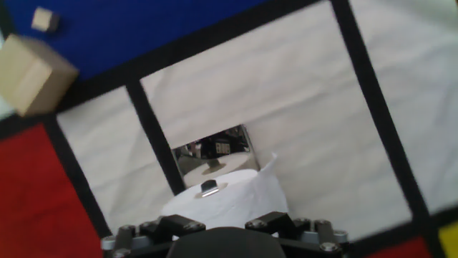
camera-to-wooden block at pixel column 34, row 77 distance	13.7 in.
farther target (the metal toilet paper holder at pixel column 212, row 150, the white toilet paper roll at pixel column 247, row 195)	The metal toilet paper holder.
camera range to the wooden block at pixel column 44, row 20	15.0 in.
